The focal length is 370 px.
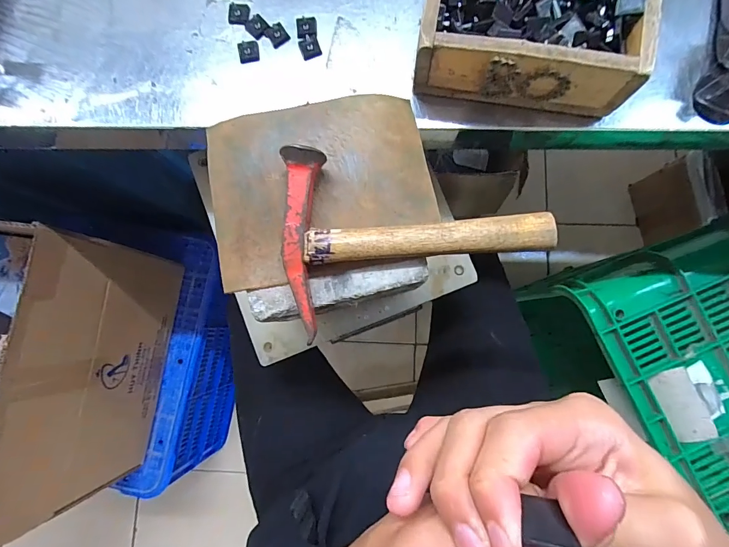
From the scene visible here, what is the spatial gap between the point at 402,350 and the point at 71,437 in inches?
30.27

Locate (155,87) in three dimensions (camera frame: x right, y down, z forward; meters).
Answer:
(-0.206, -0.184, 0.362)

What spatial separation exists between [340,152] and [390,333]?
83.9 cm

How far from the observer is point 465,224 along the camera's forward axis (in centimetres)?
28.2

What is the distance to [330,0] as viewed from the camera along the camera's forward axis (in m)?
0.367

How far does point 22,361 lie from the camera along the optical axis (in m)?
0.483

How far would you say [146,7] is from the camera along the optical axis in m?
0.379

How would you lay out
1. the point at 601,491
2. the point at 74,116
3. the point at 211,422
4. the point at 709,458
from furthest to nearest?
the point at 211,422, the point at 709,458, the point at 74,116, the point at 601,491

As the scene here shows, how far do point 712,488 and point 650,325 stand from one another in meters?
0.221

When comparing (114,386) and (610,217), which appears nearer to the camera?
(114,386)

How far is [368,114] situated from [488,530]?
0.294m

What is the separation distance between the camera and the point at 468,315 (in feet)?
1.713

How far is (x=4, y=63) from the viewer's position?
1.310 ft

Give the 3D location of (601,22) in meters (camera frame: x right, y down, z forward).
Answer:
(0.187, -0.199, 0.290)

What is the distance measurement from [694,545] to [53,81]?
57.2 centimetres

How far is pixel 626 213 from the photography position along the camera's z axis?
1.143 metres

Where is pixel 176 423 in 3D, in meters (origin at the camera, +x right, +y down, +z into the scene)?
(-0.415, 0.332, 0.809)

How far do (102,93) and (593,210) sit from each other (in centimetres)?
133.0

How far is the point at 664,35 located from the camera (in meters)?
0.351

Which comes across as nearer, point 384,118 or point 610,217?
point 384,118

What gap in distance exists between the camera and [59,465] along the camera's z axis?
57.0 centimetres

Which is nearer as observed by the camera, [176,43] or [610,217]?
[176,43]

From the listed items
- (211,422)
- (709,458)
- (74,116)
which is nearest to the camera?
(74,116)
